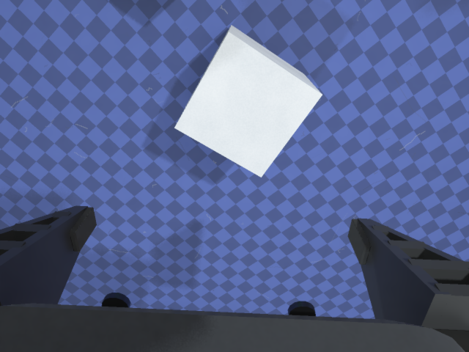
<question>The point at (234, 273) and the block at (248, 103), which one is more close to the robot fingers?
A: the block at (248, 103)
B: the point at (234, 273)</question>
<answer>A</answer>
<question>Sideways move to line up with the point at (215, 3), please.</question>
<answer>0.9 cm to the left.</answer>
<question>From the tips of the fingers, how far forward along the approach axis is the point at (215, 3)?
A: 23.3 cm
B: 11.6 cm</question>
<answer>B</answer>
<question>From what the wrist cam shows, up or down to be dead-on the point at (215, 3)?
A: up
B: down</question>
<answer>A</answer>
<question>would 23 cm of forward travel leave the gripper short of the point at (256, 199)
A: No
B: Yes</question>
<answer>A</answer>
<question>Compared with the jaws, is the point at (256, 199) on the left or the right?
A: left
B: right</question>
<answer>B</answer>
